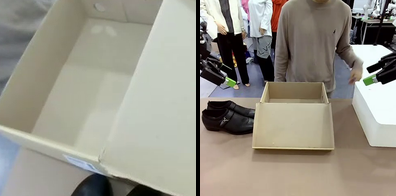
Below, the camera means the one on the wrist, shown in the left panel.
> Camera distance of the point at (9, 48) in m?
0.643
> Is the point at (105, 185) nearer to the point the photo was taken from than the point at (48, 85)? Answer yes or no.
yes
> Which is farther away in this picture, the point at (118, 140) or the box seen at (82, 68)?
box seen at (82, 68)
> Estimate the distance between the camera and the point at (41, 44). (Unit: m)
0.549
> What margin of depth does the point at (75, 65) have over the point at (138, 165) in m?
0.241
